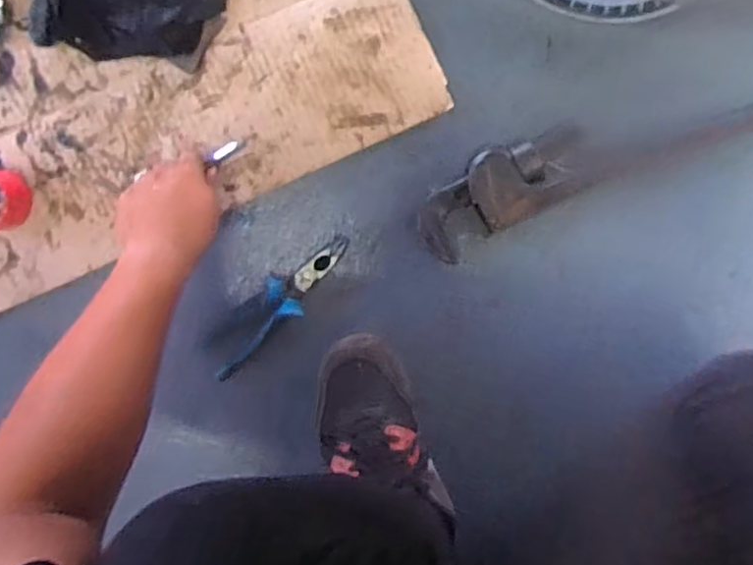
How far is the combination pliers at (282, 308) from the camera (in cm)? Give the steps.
Edges: (212, 347), (344, 235)
Physical size across the line of sight ~ 19.1 cm
Size in pixels = sqrt((344 - 212)**2 + (347 - 235)**2) = 173 px
Focal length ~ 620 px
Distance from the camera = focal length * physical size / size in pixels = 620 * 19.1 / 173 = 68.5 cm
